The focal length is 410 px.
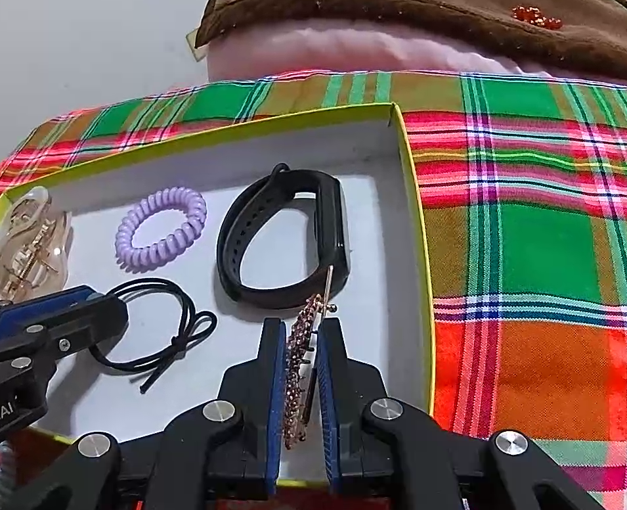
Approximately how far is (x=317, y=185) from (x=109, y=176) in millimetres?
131

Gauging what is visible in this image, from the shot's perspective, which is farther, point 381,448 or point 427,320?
point 427,320

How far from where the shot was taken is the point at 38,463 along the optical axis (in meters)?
0.14

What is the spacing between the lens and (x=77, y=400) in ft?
0.50

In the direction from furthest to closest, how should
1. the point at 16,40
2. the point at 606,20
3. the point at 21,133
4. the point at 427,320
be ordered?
the point at 21,133 → the point at 16,40 → the point at 606,20 → the point at 427,320

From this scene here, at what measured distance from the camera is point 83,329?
0.440 ft

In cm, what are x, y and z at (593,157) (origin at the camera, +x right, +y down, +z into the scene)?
(14.0, -4.6, 16.1)

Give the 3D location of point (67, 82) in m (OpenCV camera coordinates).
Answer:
(-0.575, -0.397, 0.757)

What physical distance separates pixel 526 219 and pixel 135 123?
0.27 m

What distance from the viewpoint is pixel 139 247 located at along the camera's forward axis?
0.648 ft

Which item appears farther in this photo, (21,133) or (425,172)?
(21,133)

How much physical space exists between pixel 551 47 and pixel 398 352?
297 millimetres

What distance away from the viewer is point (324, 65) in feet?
1.11

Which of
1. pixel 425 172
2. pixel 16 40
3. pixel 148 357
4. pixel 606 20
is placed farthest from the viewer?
pixel 16 40

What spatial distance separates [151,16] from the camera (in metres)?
0.86

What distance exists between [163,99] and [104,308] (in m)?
0.21

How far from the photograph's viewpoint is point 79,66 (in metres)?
0.76

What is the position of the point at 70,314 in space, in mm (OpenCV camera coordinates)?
(-93, 24, 134)

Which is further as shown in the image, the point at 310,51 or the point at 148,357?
the point at 310,51

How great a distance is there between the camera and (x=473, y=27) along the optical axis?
0.935 ft

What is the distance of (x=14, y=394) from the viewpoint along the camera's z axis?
0.286 feet

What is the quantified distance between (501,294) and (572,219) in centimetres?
5.1

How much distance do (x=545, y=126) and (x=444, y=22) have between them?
17.5 cm
